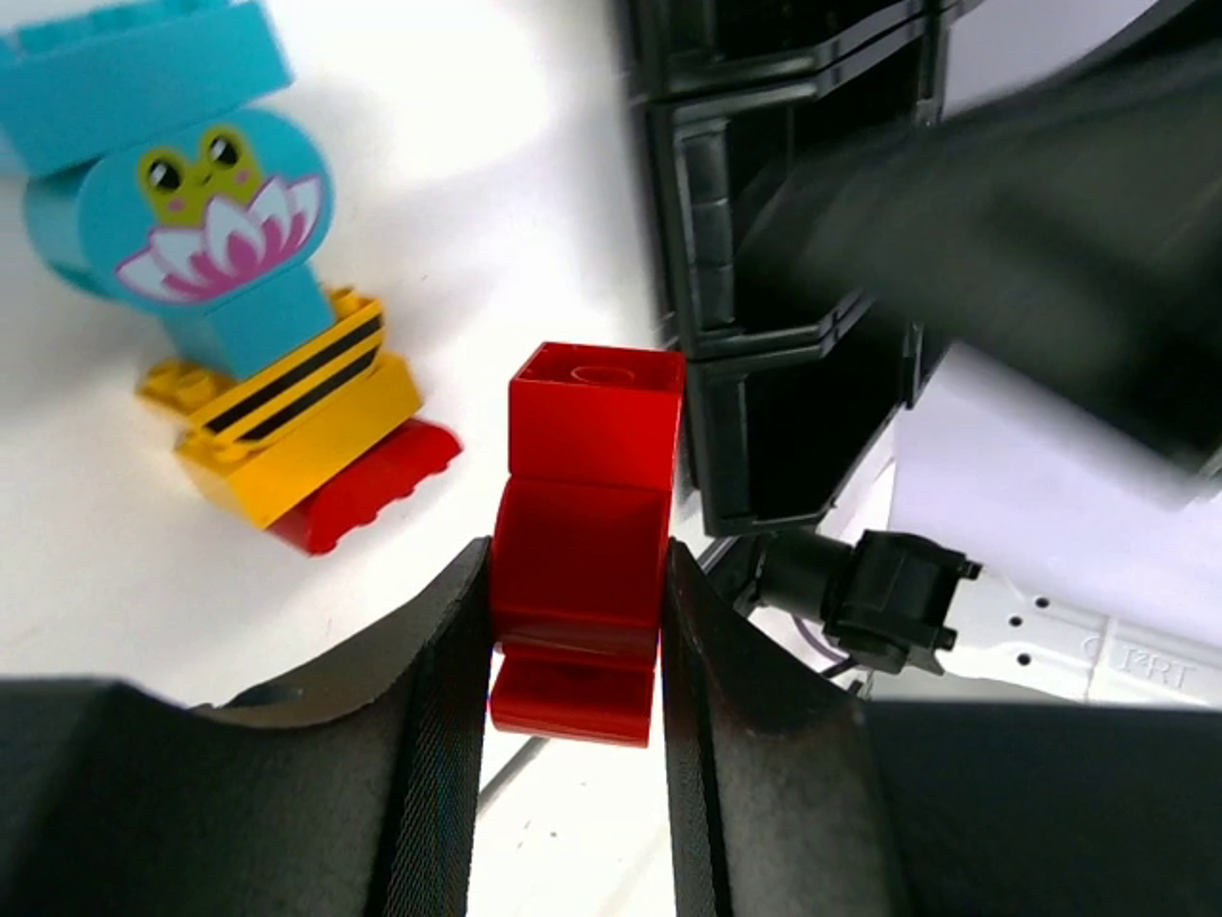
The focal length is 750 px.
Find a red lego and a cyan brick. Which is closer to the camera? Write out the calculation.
Red lego: pixel (589, 459), depth ~ 13.5 cm
Cyan brick: pixel (191, 191), depth ~ 16.4 cm
Depths: 13.5 < 16.4
Closer: red lego
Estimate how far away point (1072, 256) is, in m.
0.112
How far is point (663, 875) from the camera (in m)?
0.600
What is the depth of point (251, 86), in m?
0.169
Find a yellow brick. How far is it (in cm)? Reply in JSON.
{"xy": [287, 411], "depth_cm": 19.8}
